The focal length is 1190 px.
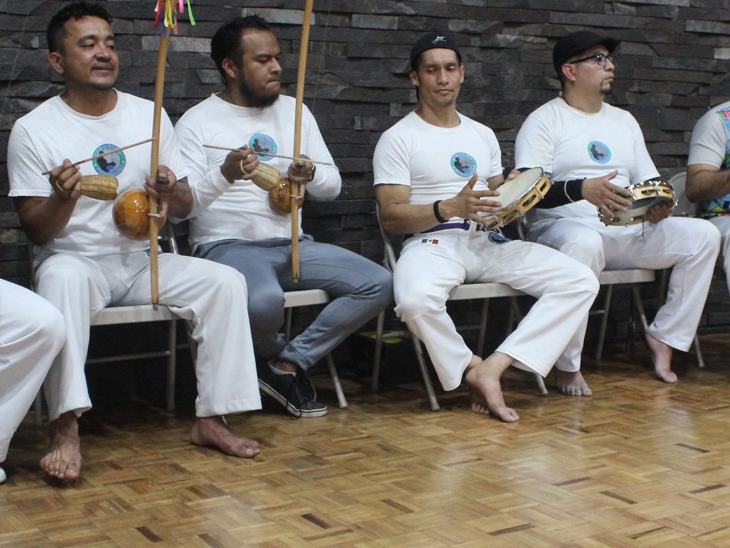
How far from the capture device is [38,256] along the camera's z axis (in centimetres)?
351

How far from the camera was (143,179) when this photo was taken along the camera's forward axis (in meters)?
3.52

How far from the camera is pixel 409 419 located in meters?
3.73

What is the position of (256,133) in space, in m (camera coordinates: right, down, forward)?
(-0.34, -0.44, 3.81)

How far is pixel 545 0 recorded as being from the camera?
4728 millimetres

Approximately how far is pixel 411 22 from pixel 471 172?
0.74 meters

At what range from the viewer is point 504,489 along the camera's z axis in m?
2.94

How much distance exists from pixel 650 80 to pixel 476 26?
880mm

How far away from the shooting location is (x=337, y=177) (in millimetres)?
3922

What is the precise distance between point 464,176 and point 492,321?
0.93 meters

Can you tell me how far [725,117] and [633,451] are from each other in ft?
5.39

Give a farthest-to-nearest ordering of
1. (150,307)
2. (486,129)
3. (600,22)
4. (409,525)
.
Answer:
(600,22), (486,129), (150,307), (409,525)

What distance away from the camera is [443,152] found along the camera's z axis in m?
3.98

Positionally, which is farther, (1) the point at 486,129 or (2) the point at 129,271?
(1) the point at 486,129

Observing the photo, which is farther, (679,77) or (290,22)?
(679,77)

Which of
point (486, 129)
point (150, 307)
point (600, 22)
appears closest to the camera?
point (150, 307)

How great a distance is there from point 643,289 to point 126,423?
2419mm

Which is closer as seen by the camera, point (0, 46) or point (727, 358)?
point (0, 46)

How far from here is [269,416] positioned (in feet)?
12.4

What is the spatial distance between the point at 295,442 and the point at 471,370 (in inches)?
26.3

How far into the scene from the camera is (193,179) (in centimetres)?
369

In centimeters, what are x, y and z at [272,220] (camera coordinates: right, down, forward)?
(-30, -17, 383)

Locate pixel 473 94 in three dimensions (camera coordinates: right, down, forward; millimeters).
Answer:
(418, -691, 4591)
